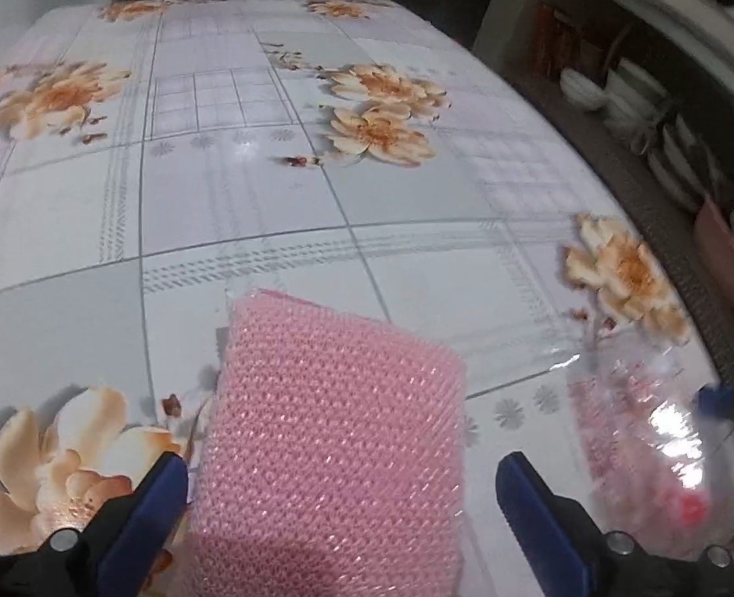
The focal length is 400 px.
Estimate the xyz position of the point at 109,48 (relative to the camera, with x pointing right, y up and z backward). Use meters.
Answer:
(-0.240, 0.257, -0.277)

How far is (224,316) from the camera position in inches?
5.93

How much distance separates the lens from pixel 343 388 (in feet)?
0.377

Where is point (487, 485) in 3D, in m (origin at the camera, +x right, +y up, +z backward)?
(0.048, -0.070, -0.138)

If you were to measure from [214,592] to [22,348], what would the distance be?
0.124 m

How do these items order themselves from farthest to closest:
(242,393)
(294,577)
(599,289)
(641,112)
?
(641,112) → (599,289) → (242,393) → (294,577)

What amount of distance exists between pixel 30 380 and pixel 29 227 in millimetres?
89

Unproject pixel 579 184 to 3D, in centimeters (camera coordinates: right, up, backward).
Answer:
(17.8, 10.0, -29.5)

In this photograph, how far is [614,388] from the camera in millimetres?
183

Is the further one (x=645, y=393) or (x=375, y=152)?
(x=375, y=152)

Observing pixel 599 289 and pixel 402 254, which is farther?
pixel 599 289

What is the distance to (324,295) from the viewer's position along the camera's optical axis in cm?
16.8

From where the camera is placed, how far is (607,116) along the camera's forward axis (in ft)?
2.455

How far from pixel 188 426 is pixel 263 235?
0.092 m

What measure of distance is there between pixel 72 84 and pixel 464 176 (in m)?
0.316

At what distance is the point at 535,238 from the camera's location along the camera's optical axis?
0.231 metres

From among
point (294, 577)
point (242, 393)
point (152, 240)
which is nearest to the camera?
point (294, 577)

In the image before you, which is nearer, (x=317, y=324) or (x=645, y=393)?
(x=317, y=324)

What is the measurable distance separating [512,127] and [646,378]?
23.6 cm

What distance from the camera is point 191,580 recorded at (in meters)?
0.076

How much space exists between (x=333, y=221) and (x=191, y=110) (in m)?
0.136

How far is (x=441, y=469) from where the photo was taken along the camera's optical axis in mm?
111

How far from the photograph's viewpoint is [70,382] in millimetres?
118
